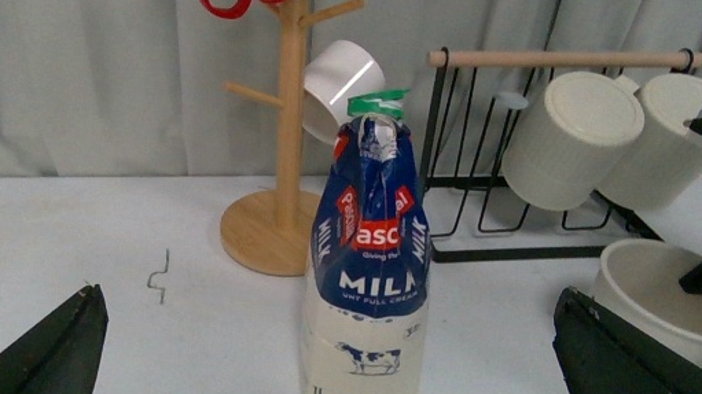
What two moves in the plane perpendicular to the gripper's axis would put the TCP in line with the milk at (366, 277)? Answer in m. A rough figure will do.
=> 0.04 to the right; 0.12 down
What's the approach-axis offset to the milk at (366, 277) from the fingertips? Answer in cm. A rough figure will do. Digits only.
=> 14
